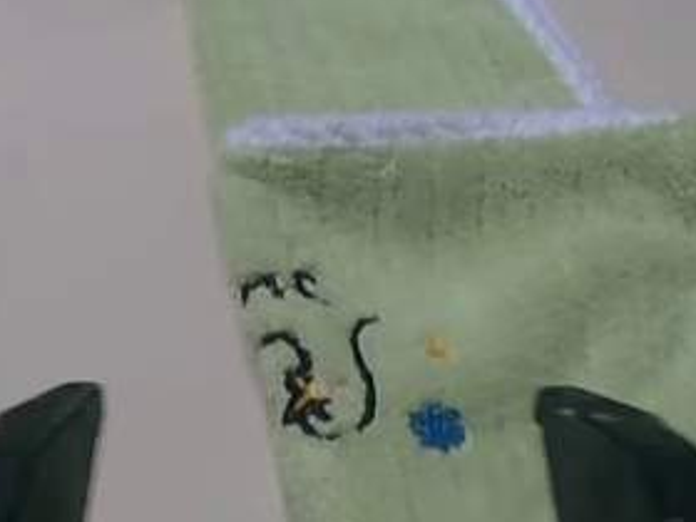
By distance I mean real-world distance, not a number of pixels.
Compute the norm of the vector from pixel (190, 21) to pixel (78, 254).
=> 11 centimeters.
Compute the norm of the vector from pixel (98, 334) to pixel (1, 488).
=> 13 centimeters.
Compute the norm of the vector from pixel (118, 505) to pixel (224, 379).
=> 4 centimeters.
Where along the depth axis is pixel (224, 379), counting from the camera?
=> 21 centimeters.
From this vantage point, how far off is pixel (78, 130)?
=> 27 centimeters.
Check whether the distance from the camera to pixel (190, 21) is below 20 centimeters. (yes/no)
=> No.
